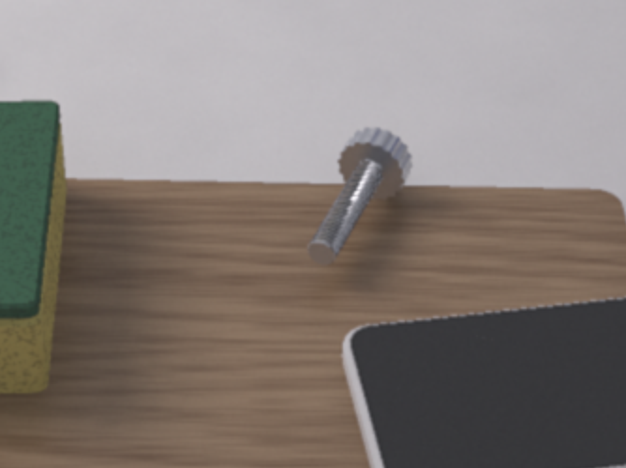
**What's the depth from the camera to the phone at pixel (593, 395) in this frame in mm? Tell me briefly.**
474 millimeters, roughly.

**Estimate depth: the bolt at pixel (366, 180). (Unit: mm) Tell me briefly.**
Looks like 536 millimeters.

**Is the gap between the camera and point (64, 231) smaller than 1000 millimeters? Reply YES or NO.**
YES

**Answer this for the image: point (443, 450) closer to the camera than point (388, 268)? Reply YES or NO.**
YES

